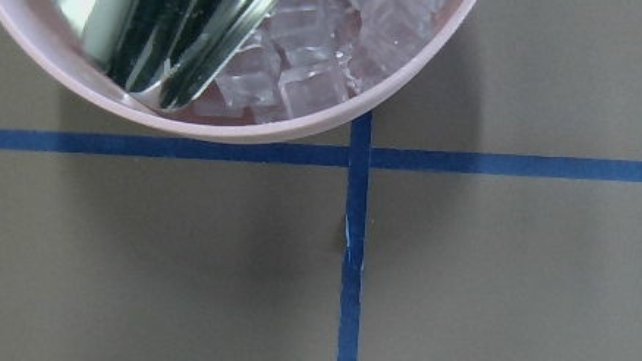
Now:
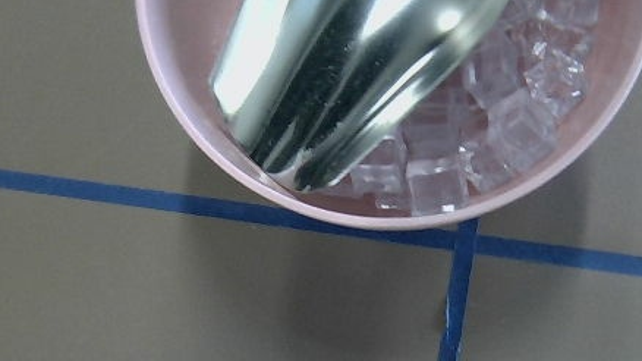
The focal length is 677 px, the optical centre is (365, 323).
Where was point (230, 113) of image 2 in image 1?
[80, 29]
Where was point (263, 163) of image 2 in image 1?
[125, 83]
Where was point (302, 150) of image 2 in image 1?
[166, 65]
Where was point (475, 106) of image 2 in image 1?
[350, 8]
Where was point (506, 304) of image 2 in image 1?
[406, 217]
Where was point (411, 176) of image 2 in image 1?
[283, 83]
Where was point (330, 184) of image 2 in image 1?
[195, 96]
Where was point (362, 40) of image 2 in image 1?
out of view
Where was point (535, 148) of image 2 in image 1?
[413, 46]
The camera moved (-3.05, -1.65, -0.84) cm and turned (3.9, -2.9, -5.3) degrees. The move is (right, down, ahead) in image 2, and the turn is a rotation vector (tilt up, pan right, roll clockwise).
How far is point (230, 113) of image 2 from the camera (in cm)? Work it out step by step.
In image 1: (80, 29)
Lens distortion: small
With the camera's turn undone = (80, 29) rotated by (-3.9, 2.9, 5.3) degrees = (151, 65)
Shift in x = 151 − 230 = -79 px
Pixels from centre = 151 − 365 = -214 px
Depth = (focal length × move right − pixels from centre × move ahead) / shift = (677 × (-3.05) − (-214) × (-0.84)) / (-79) = (-2064.85 − 179.76) / (-79) = -2244.61 / (-79) = 28.4 cm
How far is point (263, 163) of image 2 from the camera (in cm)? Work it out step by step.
In image 1: (125, 83)
Lens distortion: small
With the camera's turn undone = (125, 83) rotated by (-3.9, 2.9, 5.3) degrees = (188, 118)
Shift in x = 188 − 263 = -75 px
Pixels from centre = 188 − 365 = -177 px
Depth = (focal length × move right − pixels from centre × move ahead) / shift = (677 × (-3.05) − (-177) × (-0.84)) / (-75) = (-2064.85 − 148.68) / (-75) = -2213.53 / (-75) = 29.5 cm
